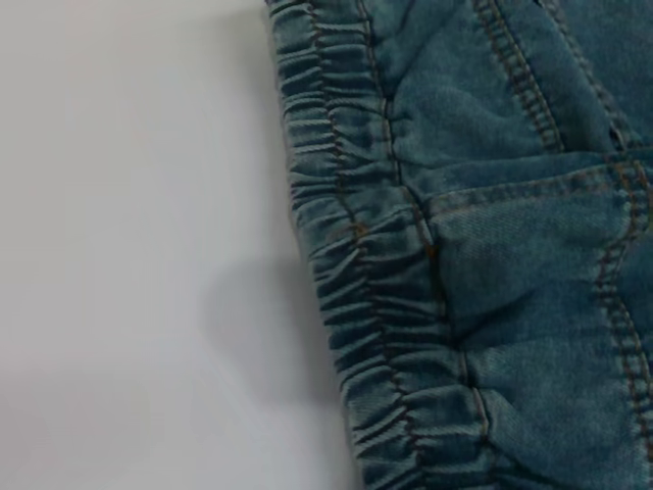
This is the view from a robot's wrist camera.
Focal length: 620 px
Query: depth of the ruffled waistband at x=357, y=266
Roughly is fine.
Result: 24 cm from the camera.
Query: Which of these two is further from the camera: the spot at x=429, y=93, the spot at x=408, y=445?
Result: The farther one is the spot at x=429, y=93.
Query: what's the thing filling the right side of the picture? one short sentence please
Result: it's a blue denim garment with a gathered elastic waistband.
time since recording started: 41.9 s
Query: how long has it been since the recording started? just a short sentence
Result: it's been 41.9 seconds since the recording started.
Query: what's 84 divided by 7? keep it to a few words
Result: it's 12
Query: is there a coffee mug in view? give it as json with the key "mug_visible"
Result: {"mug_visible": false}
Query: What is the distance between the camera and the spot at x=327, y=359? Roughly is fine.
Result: Roughly 24 cm.
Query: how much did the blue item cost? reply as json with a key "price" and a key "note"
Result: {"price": null, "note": "can't tell the price from a photo"}
